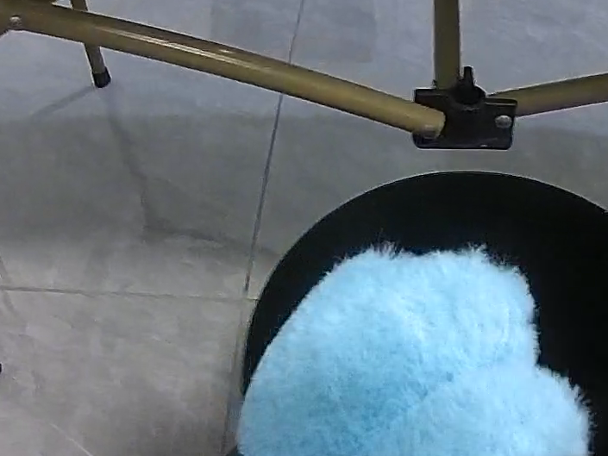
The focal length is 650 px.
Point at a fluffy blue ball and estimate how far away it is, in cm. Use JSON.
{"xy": [404, 427], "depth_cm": 11.2}
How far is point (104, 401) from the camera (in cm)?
53.8
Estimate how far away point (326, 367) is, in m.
0.120
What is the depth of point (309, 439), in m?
0.117
